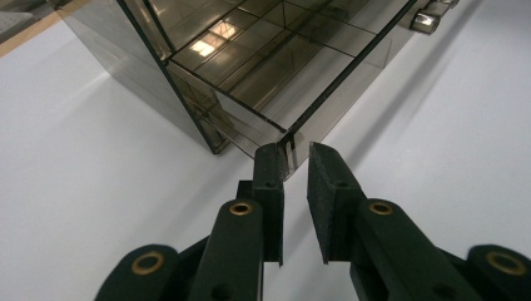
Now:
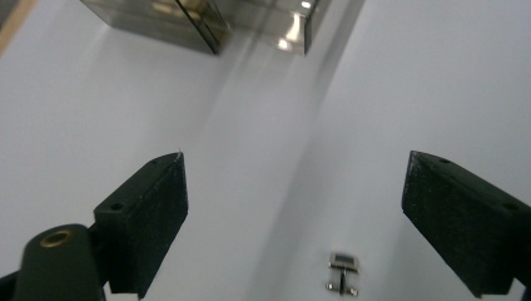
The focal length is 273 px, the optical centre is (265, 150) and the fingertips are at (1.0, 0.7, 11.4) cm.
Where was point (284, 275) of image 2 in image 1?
out of view
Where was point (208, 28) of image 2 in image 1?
[212, 125]
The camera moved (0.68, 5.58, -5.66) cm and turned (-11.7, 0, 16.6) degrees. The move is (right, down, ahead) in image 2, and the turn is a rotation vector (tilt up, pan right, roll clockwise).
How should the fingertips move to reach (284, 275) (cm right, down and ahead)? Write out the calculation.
In image 1: out of view, so can't triangulate
Estimated depth: about 16.6 cm
Right of the camera = (x - centre x) * depth / focal length = (284 - 265) * 16.6 / 273 = 1.2 cm
Down from the camera = (y - centre y) * depth / focal length = (275 - 150) * 16.6 / 273 = 7.6 cm
Offset = (right, down, depth) - fingertips = (1.2, 7.6, 16.6) - (1.0, 0.7, 11.4) = (0.2, 6.9, 5.2) cm
Between the fingers? no
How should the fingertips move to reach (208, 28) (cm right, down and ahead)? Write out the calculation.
In image 1: (212, 125)
Lens distortion: small
With the camera's turn undone = (212, 125) rotated by (11.7, 0, -16.6) degrees = (197, 85)
Disparity in y = 85 - 28 = 57 px
Pixels from centre = 85 - 150 = -65 px
Depth = (focal length * move down - pixels from centre * move ahead) / disparity = (273 * 5.58 - (-65) * (-5.66)) / 57 = (1523.34 - 367.9) / 57 = 1155.44 / 57 = 20.3 cm
Right of the camera = (x - centre x) * depth / focal length = (208 - 265) * 20.3 / 273 = -4.2 cm
Down from the camera = (y - centre y) * depth / focal length = (28 - 150) * 20.3 / 273 = -9.1 cm
Offset = (right, down, depth) - fingertips = (-4.2, -9.1, 20.3) - (1.0, 0.7, 11.4) = (-5.2, -9.8, 8.9) cm
Between the fingers? no
